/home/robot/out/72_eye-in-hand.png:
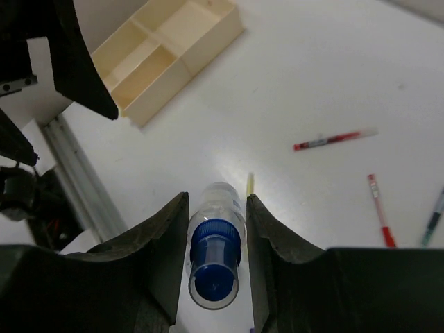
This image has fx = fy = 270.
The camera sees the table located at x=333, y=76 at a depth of 20.7 inches.
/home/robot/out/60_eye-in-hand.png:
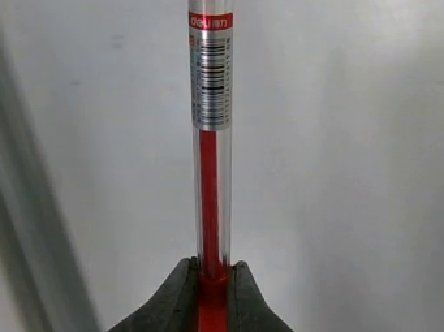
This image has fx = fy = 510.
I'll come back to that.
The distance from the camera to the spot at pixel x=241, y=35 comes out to 11.5 inches.
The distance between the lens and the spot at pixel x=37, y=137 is 13.9 inches.
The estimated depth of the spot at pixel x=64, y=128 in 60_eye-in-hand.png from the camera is 13.6 inches.
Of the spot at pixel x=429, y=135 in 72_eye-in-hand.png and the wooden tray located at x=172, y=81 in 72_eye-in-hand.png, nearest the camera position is the spot at pixel x=429, y=135 in 72_eye-in-hand.png.
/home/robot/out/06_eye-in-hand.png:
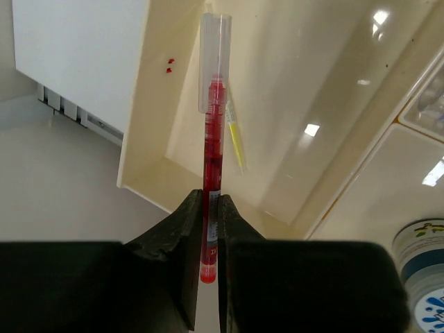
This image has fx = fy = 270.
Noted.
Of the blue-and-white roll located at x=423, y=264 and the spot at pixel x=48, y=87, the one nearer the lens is the blue-and-white roll located at x=423, y=264.
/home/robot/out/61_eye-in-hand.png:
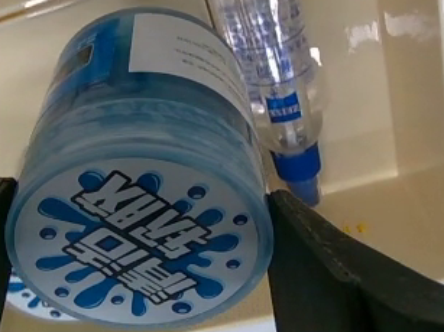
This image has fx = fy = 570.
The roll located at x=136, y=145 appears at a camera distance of 4.5 inches.
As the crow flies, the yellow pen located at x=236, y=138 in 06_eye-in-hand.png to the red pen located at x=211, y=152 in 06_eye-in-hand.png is 5.2 inches.
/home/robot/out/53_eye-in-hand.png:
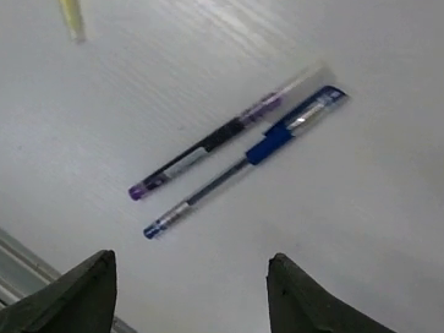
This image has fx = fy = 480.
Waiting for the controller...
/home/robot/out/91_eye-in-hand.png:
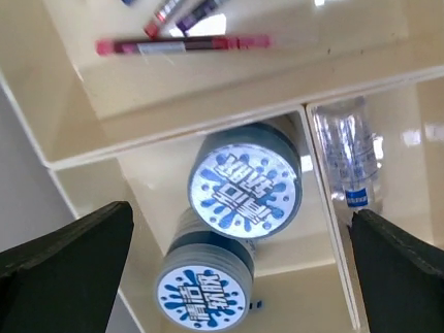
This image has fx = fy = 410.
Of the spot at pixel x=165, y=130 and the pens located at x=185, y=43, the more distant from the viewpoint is the pens located at x=185, y=43.
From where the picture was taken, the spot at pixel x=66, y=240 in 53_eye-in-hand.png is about 12.9 inches away.
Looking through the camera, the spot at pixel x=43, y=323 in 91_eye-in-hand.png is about 3.7 inches away.
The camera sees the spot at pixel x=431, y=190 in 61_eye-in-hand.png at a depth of 10.4 inches.
